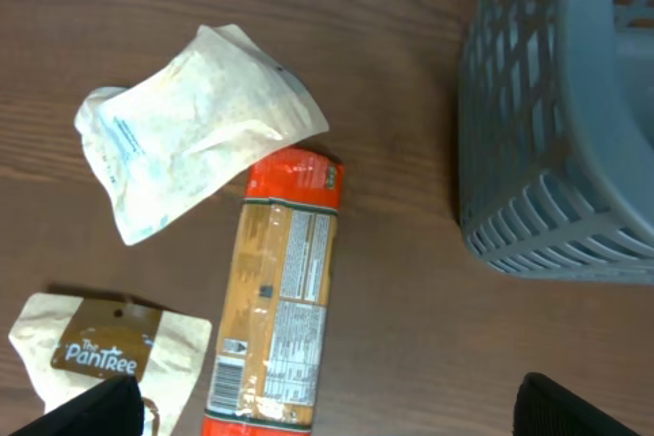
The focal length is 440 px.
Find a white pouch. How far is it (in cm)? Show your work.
Pixel: (174, 133)
Endpoints: (98, 177), (281, 67)
Size in the image = √((281 - 98)² + (177 - 67)²) = 214 px
True size ≈ 19.7 cm
Depth = focal length · true size / size in the image = 440 · 19.7 / 214 = 40.5 cm
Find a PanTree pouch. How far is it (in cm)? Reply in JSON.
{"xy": [84, 340], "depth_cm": 35.3}
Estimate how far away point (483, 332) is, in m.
0.387
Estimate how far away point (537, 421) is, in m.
0.084
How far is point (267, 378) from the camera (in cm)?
35.3
